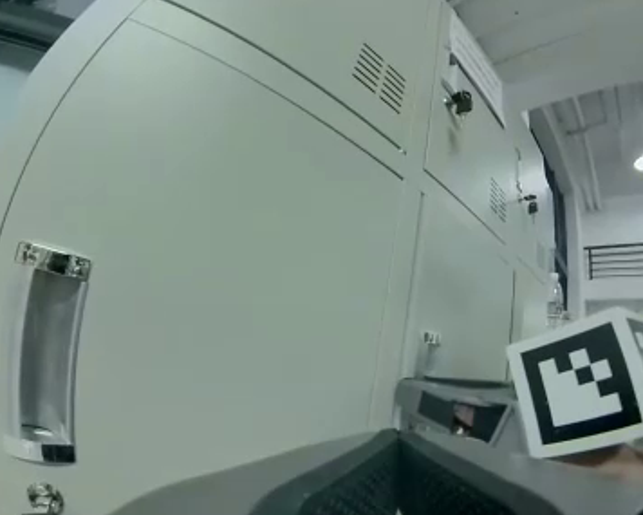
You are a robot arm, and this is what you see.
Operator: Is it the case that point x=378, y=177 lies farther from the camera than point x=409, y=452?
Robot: Yes
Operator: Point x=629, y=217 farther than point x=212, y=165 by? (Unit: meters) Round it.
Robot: 3.51 meters
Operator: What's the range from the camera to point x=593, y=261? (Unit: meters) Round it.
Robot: 4.22 meters
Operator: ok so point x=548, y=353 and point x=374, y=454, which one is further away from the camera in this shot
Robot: Point x=548, y=353
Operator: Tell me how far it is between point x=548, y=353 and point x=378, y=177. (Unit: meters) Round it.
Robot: 0.20 meters
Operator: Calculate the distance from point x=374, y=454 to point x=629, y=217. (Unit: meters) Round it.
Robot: 7.62 meters
